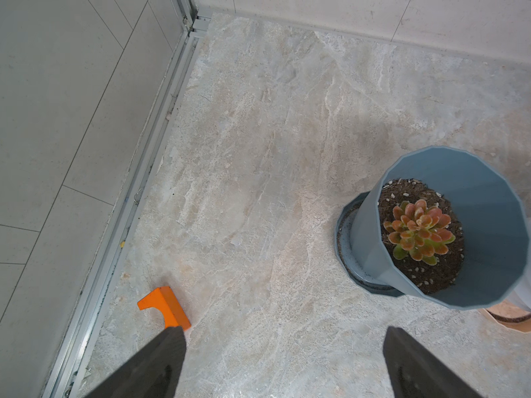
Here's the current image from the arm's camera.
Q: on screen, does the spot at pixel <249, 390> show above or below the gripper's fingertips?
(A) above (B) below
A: B
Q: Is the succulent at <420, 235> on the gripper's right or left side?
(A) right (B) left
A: A
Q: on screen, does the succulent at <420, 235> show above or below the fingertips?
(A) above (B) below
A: A
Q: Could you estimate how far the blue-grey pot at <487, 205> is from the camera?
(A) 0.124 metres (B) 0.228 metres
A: B
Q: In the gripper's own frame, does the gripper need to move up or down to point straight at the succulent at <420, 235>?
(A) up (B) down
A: B
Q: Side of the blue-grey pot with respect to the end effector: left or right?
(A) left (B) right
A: B
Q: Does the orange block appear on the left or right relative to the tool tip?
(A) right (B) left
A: B
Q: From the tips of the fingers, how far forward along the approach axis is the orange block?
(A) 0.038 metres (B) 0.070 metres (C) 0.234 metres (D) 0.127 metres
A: D
